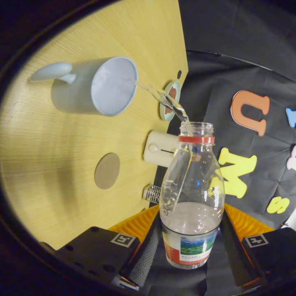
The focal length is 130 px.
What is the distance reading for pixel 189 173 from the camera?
0.096 metres

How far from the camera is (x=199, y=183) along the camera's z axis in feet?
0.302

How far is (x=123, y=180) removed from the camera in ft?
1.332

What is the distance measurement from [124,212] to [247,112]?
0.945 metres

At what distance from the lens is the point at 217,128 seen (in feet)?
2.411

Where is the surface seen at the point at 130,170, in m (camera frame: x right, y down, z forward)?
(-0.060, 0.082, 0.436)

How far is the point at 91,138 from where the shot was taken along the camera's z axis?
0.247m

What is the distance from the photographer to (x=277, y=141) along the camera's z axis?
62.3 centimetres

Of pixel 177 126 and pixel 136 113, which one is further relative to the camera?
pixel 177 126

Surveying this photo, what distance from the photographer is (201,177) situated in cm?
9.3

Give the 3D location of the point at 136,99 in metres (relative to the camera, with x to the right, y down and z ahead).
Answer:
(-0.039, -0.146, 0.339)

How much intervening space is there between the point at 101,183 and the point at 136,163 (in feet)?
0.598

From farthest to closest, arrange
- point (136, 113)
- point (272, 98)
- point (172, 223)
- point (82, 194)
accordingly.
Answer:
point (272, 98) > point (136, 113) > point (82, 194) > point (172, 223)

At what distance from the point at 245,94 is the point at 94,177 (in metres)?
0.979

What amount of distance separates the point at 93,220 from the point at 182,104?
81.4 centimetres

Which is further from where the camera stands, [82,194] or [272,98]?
[272,98]

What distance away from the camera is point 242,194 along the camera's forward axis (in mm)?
714
